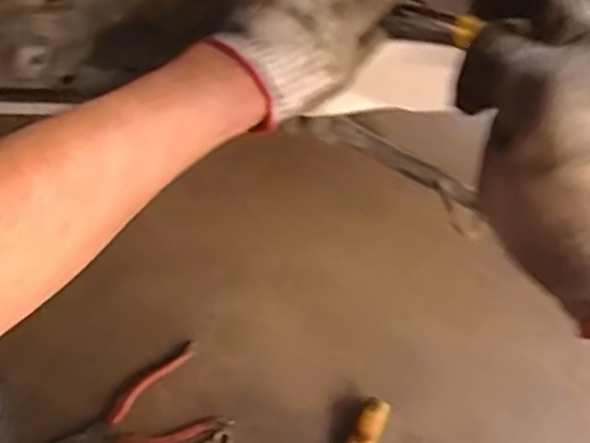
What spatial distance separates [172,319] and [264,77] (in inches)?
17.60

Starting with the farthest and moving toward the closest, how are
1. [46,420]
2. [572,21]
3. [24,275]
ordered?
[46,420] > [24,275] > [572,21]

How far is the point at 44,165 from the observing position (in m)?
0.33

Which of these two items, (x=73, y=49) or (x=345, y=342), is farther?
(x=345, y=342)

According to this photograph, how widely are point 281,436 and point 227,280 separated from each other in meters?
0.19

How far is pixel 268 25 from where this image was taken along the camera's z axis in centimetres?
43.7

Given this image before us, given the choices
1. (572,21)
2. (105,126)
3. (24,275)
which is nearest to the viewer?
(572,21)

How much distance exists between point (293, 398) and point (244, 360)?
69 millimetres

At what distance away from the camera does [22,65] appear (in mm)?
559

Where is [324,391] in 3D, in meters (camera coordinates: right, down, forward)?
(0.032, 0.188, 0.791)

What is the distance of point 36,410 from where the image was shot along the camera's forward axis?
75.4 cm

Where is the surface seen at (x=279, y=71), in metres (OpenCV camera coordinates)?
(-0.009, -0.089, 0.430)

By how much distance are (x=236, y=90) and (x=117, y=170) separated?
0.09 metres

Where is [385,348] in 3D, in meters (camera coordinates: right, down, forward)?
(0.101, 0.143, 0.802)

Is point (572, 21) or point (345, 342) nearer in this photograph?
point (572, 21)

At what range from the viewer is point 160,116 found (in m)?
0.37

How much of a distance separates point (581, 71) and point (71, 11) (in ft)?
1.40

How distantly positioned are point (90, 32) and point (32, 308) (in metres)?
0.28

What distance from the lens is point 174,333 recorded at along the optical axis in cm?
80.4

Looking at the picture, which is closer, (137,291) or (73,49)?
(73,49)

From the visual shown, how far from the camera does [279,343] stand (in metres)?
0.81

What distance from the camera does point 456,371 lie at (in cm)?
78.8

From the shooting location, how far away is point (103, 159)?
348mm
